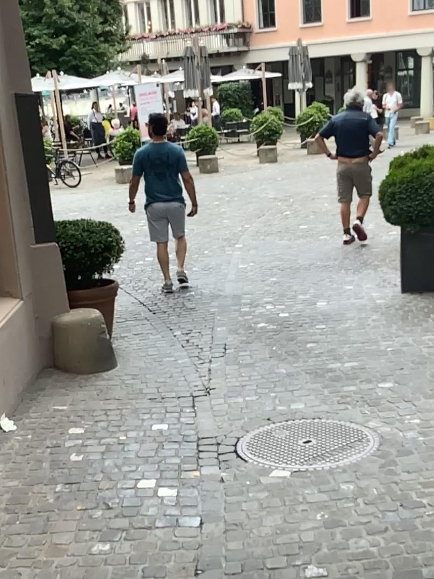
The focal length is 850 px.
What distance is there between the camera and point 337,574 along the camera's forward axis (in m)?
3.03

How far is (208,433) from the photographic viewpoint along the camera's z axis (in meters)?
4.60

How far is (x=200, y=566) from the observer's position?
10.4 ft

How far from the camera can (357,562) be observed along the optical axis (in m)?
3.10

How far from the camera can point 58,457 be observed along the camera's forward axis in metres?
4.32

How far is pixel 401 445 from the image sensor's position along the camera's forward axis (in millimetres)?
4220
